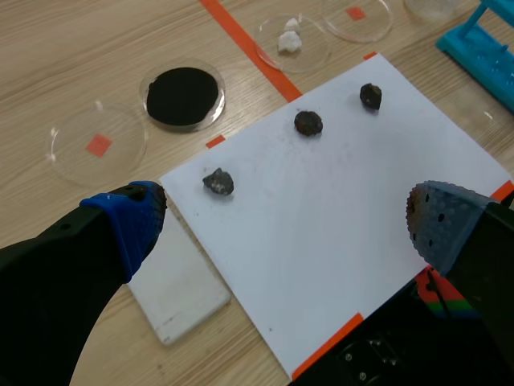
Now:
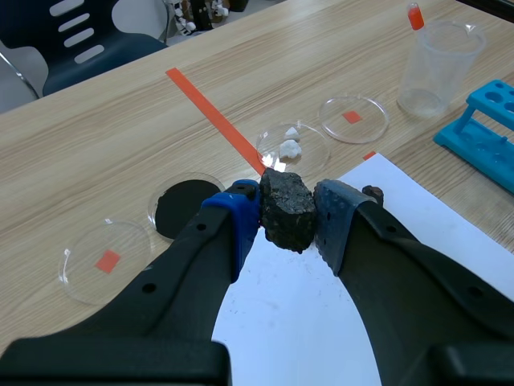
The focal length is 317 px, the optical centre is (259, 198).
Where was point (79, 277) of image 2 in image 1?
[70, 160]
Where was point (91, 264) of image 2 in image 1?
[80, 147]
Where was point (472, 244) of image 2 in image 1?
[458, 147]
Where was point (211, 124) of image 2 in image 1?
[204, 8]
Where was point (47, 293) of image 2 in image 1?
[37, 173]
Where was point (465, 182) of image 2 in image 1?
[460, 90]
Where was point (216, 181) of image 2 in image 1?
[212, 70]
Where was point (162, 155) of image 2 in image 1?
[150, 39]
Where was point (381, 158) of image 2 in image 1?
[382, 59]
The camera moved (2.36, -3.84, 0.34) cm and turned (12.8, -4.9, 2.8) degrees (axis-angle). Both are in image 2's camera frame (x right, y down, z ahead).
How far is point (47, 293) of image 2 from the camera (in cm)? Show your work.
Match in image 1: (37, 173)
Lens distortion: small
Corrected for the turn = (37, 173) rotated by (-12.8, 4.9, -2.8) degrees = (74, 253)
Disparity in y = 253 − 293 = -40 px
Pixels from centre = 253 − 198 = 55 px
Depth = (focal length × move down − pixels from centre × move ahead) ÷ disparity = (317 × (-3.84) − 55 × 0.34) ÷ (-40) = (-1217.28 − 18.7) ÷ (-40) = -1235.98 ÷ (-40) = 30.9 cm
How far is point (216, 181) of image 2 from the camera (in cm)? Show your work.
Match in image 1: (212, 70)
Lens distortion: small
Corrected for the turn = (212, 70) rotated by (-12.8, 4.9, -2.8) degrees = (237, 149)
Disparity in y = 149 − 181 = -32 px
Pixels from centre = 149 − 198 = -49 px
Depth = (focal length × move down − pixels from centre × move ahead) ÷ disparity = (317 × (-3.84) − (-49) × 0.34) ÷ (-32) = (-1217.28 − (-16.66)) ÷ (-32) = -1200.62 ÷ (-32) = 37.5 cm
